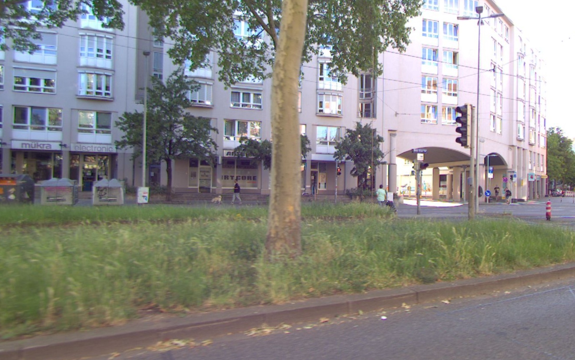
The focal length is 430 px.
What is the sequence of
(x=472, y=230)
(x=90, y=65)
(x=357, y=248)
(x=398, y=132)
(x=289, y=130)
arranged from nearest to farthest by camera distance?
(x=289, y=130) → (x=357, y=248) → (x=472, y=230) → (x=90, y=65) → (x=398, y=132)

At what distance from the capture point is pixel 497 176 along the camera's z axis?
55.5m

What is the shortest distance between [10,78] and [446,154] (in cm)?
3953

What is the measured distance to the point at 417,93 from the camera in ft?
131

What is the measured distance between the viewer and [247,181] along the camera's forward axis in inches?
1520

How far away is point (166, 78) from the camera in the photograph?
29.1 metres

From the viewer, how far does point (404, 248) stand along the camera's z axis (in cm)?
672

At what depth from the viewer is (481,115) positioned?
138ft

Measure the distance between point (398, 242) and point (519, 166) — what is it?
5065 centimetres

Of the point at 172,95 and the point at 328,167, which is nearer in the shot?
the point at 172,95

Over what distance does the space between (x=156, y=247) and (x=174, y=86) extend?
79.3ft

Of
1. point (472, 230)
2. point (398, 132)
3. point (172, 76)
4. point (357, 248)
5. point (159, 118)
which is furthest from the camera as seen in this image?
point (398, 132)

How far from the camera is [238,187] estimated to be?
31710mm

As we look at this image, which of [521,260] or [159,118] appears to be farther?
[159,118]

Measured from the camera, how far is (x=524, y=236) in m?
7.70

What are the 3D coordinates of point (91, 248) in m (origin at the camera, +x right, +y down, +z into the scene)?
(-2.51, 0.84, 5.85)

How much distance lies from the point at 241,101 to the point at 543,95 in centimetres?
4930

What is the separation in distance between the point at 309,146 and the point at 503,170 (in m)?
26.2

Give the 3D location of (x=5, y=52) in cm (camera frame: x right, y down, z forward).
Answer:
(-1970, -868, 3265)

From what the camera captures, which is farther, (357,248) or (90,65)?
(90,65)

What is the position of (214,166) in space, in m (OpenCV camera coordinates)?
(-6.25, -1.14, 38.01)

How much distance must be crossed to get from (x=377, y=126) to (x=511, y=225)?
102ft

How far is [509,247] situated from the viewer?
677 centimetres
